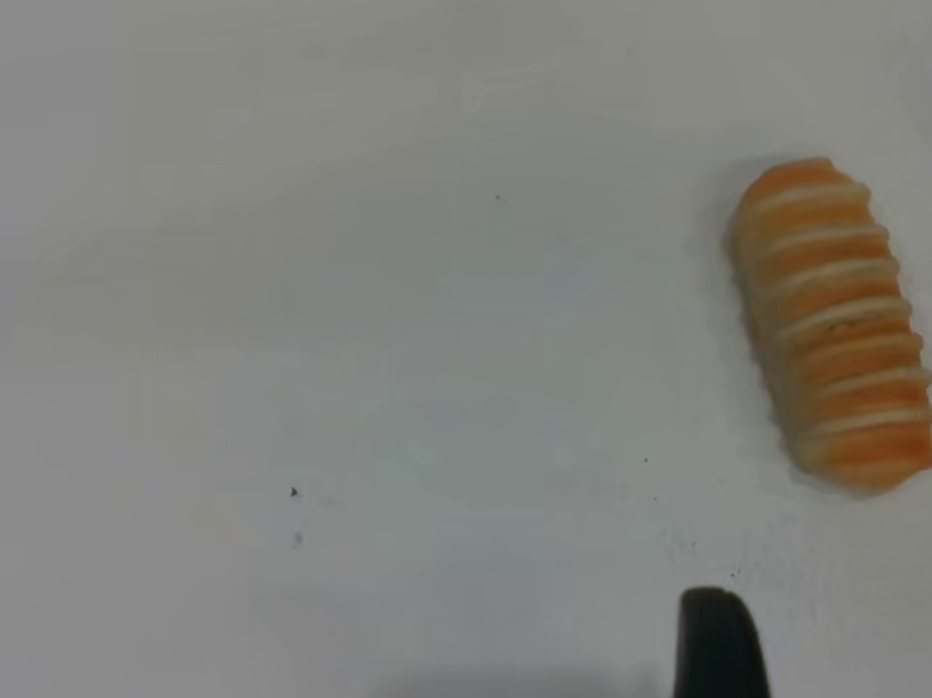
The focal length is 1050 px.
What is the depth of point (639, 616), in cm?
44.3
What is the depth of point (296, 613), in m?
0.442
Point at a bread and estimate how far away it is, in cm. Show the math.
Pixel: (836, 326)
Opposite edges: (783, 165), (882, 490)
Size in pixels = sqrt((882 - 783)^2 + (490 - 165)^2) = 340 px
Real size ≈ 14.6 cm
Depth = focal length * real size / size in pixels = 1050 * 14.6 / 340 = 45.1 cm
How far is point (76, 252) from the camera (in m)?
0.479
